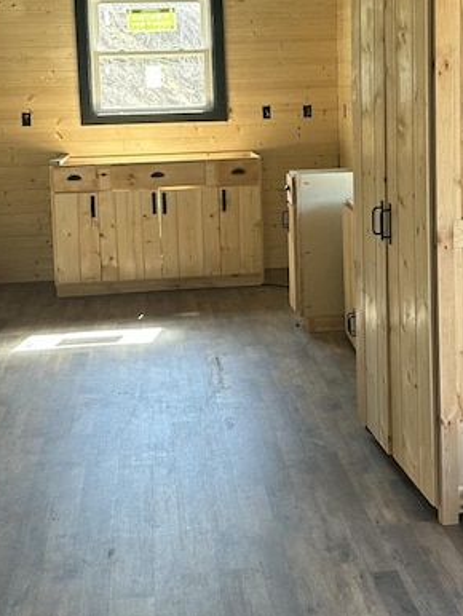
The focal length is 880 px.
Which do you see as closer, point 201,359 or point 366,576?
point 366,576

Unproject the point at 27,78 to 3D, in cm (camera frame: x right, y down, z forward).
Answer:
(-150, -169, 641)

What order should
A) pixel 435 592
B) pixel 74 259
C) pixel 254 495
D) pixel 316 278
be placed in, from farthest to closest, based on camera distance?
pixel 74 259
pixel 316 278
pixel 254 495
pixel 435 592

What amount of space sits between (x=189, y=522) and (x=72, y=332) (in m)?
2.58

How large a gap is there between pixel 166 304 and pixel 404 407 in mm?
3049

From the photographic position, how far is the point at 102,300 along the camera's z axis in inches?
245

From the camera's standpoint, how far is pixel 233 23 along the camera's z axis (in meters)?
6.47

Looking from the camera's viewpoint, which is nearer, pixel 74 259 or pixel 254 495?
pixel 254 495

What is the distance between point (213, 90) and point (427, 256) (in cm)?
409

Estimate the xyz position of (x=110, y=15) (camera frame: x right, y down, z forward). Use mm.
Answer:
(-904, -2184, 6405)

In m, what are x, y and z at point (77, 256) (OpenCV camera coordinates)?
(-1.07, -0.37, 6.21)

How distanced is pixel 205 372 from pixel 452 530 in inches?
74.5

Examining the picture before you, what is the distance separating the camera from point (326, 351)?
490 centimetres

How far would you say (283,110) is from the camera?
6.67 metres

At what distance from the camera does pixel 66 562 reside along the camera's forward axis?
290 centimetres

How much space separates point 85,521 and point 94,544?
175 millimetres

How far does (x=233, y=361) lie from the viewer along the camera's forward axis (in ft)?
15.7

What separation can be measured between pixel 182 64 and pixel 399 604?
4818mm

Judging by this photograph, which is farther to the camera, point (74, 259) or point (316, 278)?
point (74, 259)

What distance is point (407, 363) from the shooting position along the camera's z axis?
3.16m

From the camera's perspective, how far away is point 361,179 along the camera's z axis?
354 cm

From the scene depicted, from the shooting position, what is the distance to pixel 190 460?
3580 mm

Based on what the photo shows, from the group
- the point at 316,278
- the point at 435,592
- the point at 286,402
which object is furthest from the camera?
the point at 316,278
